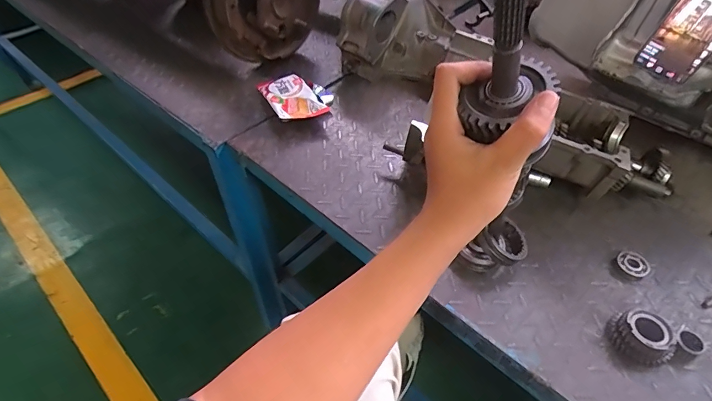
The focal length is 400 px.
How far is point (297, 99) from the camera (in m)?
0.751
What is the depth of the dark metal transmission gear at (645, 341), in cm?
45.8
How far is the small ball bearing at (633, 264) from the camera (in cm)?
53.4
